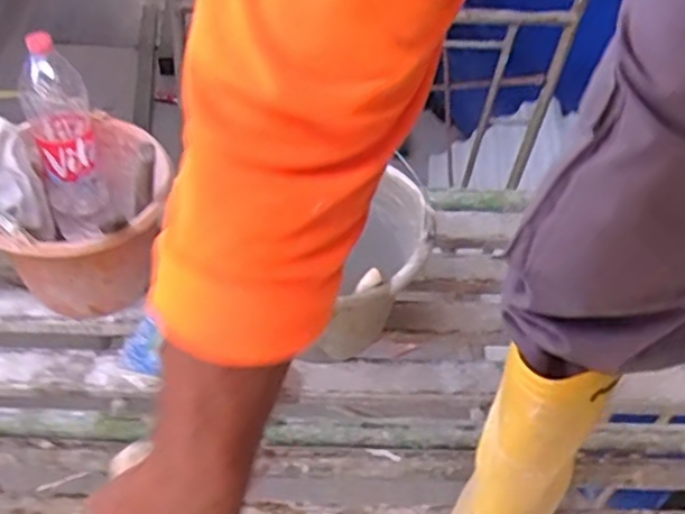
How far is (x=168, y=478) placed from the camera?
409 mm

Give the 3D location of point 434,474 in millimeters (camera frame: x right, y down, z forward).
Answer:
(117, 281, 929)

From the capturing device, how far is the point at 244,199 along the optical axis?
317 millimetres

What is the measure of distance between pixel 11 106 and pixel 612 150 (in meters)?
0.804

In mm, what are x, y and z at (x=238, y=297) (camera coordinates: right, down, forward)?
(-50, 20, 339)

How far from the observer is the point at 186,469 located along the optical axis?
400 mm

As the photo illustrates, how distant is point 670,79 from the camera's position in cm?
49.6

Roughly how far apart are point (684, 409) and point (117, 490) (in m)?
0.892

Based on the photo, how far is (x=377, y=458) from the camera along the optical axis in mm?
937

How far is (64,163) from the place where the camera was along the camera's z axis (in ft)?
3.245

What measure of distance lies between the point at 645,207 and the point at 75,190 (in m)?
0.842

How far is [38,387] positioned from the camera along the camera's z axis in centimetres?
96.9

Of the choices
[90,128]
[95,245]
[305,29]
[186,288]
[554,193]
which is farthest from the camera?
[90,128]

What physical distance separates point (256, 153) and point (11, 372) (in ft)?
2.697

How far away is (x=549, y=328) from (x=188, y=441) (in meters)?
0.341

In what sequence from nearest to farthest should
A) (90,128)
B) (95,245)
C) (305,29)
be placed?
(305,29)
(95,245)
(90,128)

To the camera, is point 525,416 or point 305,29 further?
point 525,416

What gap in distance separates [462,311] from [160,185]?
0.475 m

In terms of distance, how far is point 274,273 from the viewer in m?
0.337

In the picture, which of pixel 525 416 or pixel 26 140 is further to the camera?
pixel 26 140

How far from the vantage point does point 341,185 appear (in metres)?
0.326

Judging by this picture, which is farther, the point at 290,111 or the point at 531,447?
the point at 531,447

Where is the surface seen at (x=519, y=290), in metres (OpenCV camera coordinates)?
(0.151, 0.030, 0.636)
